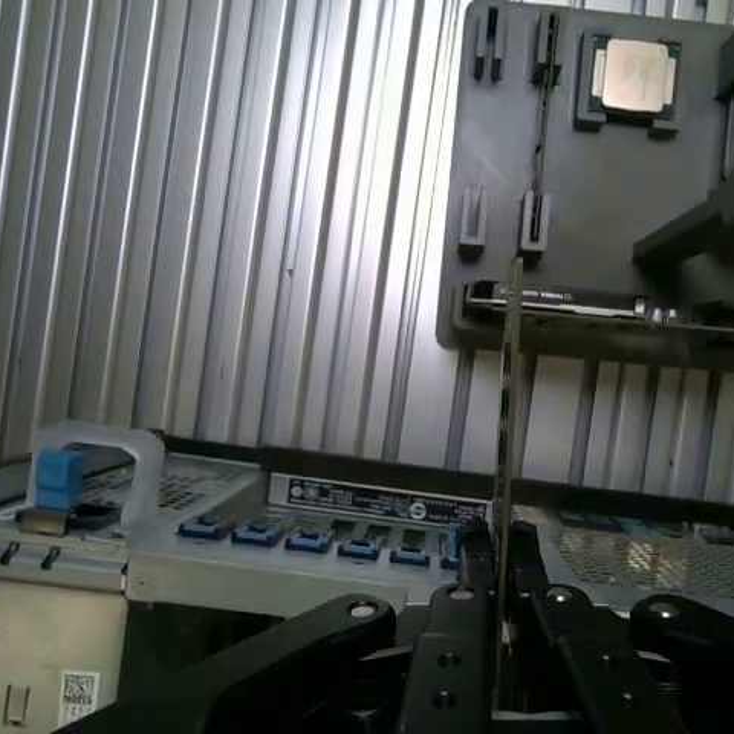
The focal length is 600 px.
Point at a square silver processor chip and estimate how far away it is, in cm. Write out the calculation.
Position in the image: (635, 72)
Endpoints: (593, 74), (674, 80)
Size in the image = √((674 - 593)² + (80 - 74)²) = 81 px
True size ≈ 4.9 cm
Distance = focal length × true size / size in the image = 600 × 4.9 / 81 = 36.3 cm
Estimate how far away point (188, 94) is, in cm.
37.2
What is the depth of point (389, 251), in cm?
37.4
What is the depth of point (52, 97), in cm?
36.9
